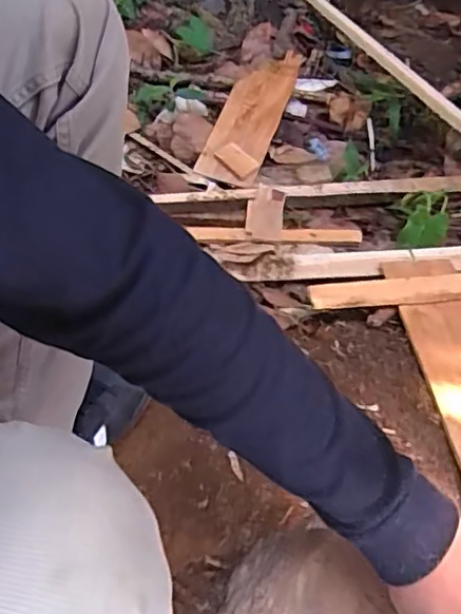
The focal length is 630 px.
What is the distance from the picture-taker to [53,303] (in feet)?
1.009

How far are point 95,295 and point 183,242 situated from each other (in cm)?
6.0

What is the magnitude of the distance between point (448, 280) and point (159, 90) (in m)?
0.599

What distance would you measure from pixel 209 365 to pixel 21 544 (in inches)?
5.46

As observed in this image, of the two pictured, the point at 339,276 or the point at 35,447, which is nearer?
the point at 35,447

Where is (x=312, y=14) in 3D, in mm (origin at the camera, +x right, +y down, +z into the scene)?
(166, -594, 1222)

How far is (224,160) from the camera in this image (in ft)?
3.471

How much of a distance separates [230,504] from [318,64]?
2.903 feet

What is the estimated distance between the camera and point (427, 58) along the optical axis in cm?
125.8

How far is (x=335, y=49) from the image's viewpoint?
1.228 metres

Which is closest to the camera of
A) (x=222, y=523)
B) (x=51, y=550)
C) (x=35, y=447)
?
(x=51, y=550)

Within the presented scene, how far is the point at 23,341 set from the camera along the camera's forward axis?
484mm

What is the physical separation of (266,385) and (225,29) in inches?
39.86

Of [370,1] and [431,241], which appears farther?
[370,1]

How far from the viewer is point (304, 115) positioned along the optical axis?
3.750 feet

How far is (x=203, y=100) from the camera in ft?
3.686

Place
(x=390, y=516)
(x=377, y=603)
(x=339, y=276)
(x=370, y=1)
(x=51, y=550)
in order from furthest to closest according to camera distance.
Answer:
(x=370, y=1) > (x=339, y=276) > (x=377, y=603) > (x=390, y=516) > (x=51, y=550)

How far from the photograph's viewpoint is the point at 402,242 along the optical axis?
0.950 metres

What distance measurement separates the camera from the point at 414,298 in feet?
2.762

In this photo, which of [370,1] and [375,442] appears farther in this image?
[370,1]

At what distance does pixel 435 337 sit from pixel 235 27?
0.736 m

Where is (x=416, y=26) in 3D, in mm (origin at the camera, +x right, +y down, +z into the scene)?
(421, -638, 1372)

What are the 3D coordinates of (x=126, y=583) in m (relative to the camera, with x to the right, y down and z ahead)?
(-0.040, 0.105, 0.252)
